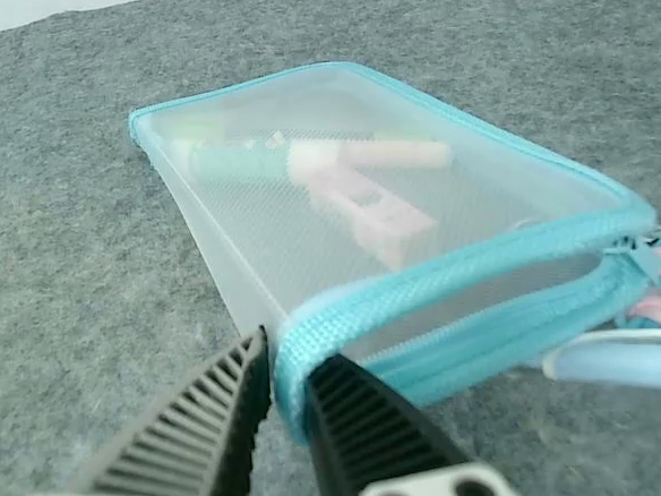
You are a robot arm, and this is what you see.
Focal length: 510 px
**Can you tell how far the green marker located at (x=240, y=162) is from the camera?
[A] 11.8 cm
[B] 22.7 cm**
[B]

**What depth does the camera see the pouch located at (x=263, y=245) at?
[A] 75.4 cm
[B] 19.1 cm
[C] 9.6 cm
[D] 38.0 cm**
[B]

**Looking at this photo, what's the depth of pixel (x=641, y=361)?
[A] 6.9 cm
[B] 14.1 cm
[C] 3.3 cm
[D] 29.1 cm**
[B]

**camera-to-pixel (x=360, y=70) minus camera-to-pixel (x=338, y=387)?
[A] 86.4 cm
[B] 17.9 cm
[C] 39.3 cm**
[B]

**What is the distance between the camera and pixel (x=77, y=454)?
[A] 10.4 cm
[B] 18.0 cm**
[B]

